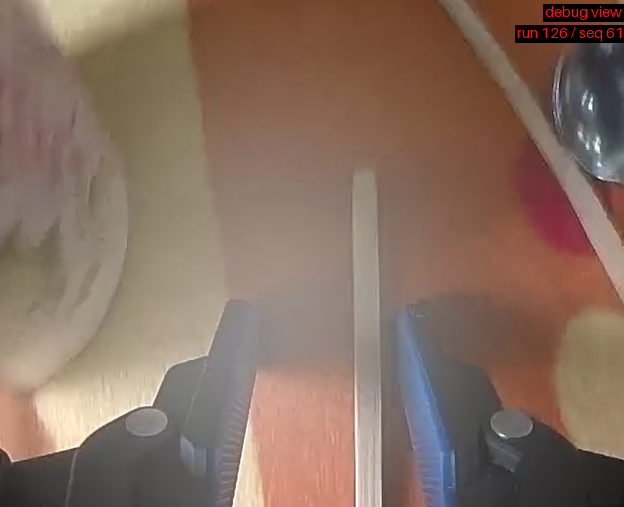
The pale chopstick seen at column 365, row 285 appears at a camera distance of 13.2 centimetres.
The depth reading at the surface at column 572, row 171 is 13.2 centimetres.
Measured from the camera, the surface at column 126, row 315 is 13.4 centimetres away.
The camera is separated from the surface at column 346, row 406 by 12.7 centimetres.
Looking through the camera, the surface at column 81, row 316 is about 11.8 centimetres away.
